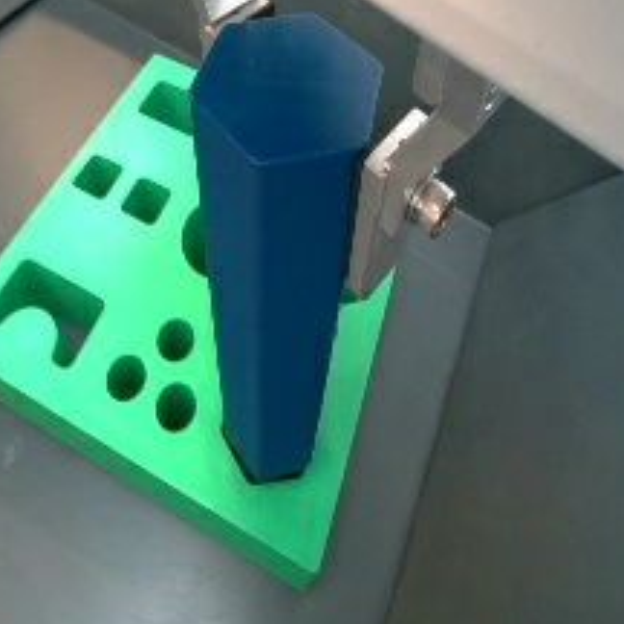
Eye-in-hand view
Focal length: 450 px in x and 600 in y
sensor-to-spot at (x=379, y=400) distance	319 mm.
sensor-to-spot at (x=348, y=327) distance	280 mm.
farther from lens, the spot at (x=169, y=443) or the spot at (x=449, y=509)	The spot at (x=449, y=509).
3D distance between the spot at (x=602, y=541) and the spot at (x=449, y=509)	77 mm.
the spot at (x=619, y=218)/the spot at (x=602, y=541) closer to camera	The spot at (x=602, y=541).
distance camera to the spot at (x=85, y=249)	276 mm.
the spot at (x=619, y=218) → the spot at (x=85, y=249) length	355 mm.
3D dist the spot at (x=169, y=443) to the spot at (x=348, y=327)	116 mm.
